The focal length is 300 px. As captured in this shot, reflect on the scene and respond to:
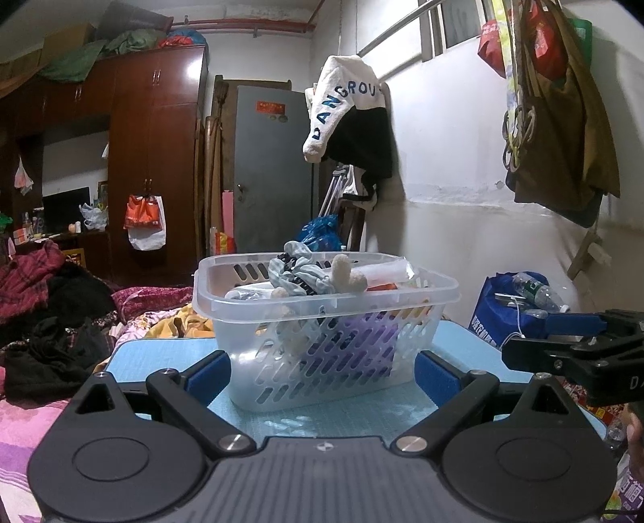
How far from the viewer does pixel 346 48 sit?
167.9 cm

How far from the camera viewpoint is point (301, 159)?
260.3 centimetres

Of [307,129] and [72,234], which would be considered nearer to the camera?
[72,234]

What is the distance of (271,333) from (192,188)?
2.253m

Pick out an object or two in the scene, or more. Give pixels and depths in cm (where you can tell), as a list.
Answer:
- grey door (273,169): 254.1 cm
- dark wardrobe (153,161): 193.5 cm
- striped cloth (298,273): 29.0 cm
- beige soft toy (345,276): 26.5 cm
- clear plastic basket (281,354)
- light blue table (160,354): 36.2 cm

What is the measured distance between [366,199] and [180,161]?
59.97 inches

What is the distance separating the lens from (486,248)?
0.892 m

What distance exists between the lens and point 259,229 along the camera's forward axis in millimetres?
2660

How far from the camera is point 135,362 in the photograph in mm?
334

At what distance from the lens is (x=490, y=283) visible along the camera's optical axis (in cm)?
76.5

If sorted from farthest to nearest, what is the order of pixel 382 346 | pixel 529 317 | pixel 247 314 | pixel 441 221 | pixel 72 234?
pixel 72 234 → pixel 441 221 → pixel 529 317 → pixel 382 346 → pixel 247 314

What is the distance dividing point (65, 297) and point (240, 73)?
8.633 ft

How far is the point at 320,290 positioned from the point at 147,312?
1096mm

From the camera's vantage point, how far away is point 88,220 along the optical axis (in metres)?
1.922

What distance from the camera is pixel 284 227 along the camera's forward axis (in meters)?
2.736

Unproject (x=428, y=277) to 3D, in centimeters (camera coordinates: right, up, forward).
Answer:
(13.7, 1.2, 37.0)

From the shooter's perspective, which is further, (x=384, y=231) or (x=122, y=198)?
(x=122, y=198)

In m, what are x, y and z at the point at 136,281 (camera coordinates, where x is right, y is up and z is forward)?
(-1.529, 0.048, 2.131)
